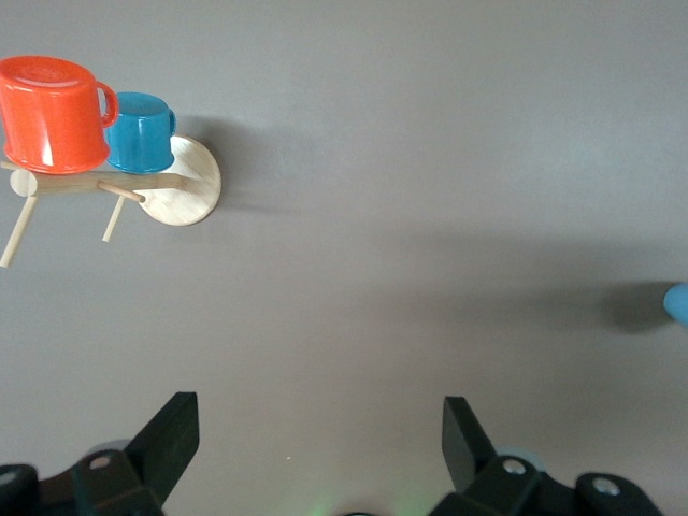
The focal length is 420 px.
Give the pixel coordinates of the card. card not visible
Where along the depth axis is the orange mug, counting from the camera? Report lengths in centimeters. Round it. 32 centimetres
